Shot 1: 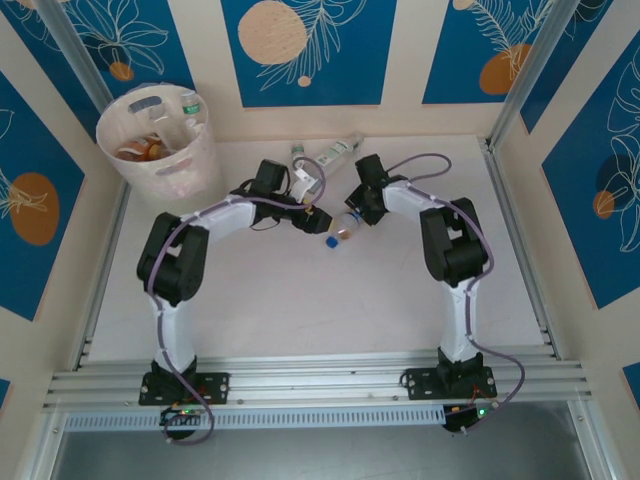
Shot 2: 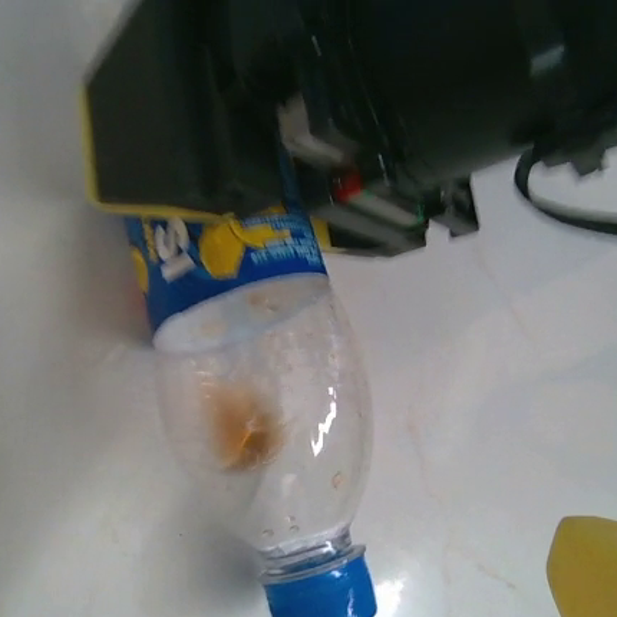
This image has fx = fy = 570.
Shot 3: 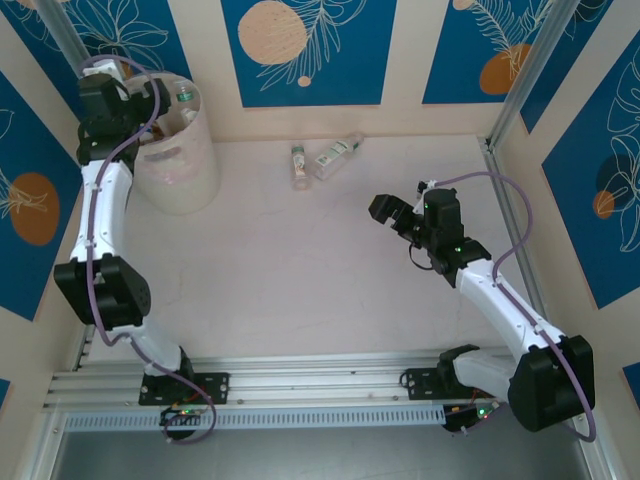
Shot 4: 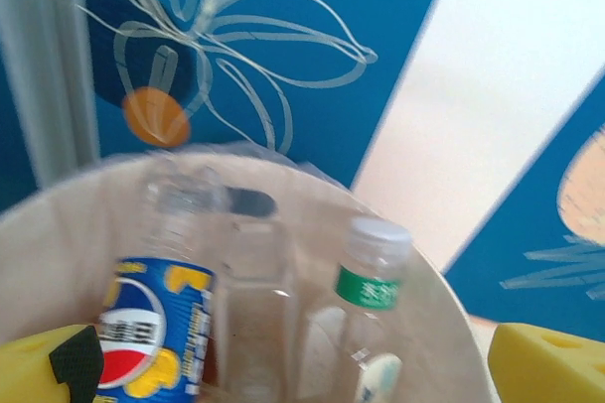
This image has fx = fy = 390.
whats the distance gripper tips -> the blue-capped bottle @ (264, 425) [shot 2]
About 2 in

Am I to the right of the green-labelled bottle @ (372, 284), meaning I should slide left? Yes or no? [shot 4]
No

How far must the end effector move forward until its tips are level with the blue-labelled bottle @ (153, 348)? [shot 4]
About 3 in

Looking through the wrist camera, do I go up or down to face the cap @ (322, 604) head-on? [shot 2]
Down

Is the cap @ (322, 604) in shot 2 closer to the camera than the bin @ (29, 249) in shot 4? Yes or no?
Yes

